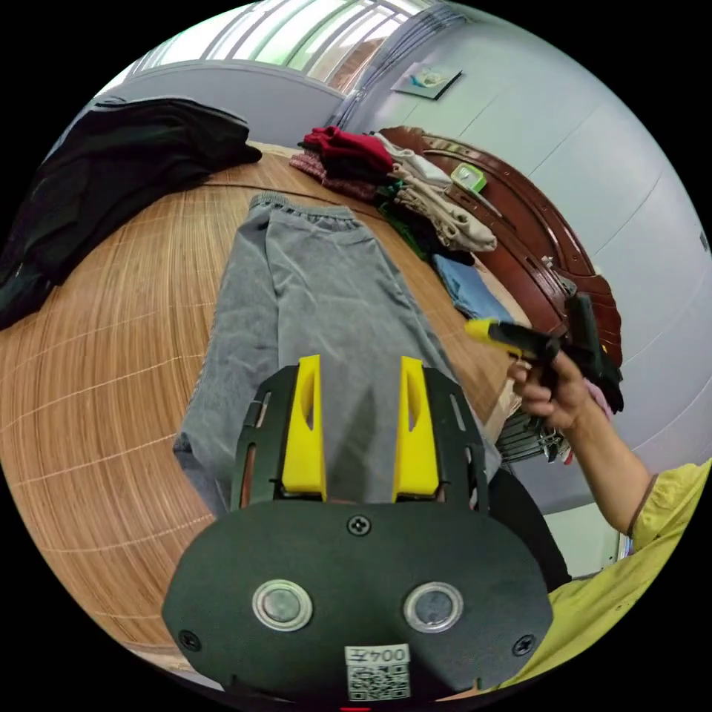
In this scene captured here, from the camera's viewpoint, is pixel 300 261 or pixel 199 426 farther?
pixel 300 261

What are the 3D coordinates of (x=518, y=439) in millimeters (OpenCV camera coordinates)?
(717, 342, 754)

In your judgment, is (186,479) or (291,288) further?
(291,288)

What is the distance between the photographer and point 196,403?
133 millimetres

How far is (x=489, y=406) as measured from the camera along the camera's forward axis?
0.374m

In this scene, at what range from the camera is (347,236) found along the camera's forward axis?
14.31 inches

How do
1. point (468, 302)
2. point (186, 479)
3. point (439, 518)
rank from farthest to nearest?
point (468, 302)
point (186, 479)
point (439, 518)

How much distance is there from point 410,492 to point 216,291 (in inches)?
10.97

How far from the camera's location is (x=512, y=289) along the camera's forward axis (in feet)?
2.524

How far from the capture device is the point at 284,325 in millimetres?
211

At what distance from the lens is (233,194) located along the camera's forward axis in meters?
0.329

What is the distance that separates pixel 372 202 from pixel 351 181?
0.139m

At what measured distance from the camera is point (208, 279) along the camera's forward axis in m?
0.215

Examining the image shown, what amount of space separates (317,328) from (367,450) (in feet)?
0.475

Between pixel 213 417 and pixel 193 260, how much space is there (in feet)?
0.756

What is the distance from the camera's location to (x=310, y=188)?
1.735 ft

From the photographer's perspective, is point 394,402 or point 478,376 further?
point 478,376

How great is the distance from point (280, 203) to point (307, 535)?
45.7 centimetres

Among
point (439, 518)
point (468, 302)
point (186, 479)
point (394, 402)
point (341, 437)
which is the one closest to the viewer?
point (439, 518)

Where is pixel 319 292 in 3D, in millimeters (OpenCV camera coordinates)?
(-55, -97, 276)

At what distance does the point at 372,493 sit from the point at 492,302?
0.764 meters

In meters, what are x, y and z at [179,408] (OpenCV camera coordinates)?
(-0.155, 0.038, 0.139)

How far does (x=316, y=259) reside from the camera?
304 millimetres
